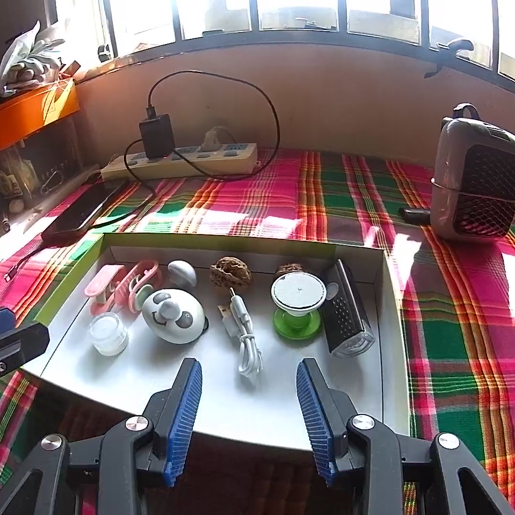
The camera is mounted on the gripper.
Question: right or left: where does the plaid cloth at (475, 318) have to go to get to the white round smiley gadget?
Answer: left

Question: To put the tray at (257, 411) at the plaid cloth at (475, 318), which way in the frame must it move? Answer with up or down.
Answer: up

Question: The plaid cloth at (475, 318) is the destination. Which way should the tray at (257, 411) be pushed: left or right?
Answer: right

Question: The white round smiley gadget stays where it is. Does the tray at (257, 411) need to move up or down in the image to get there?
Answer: up

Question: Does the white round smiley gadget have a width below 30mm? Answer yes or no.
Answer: no

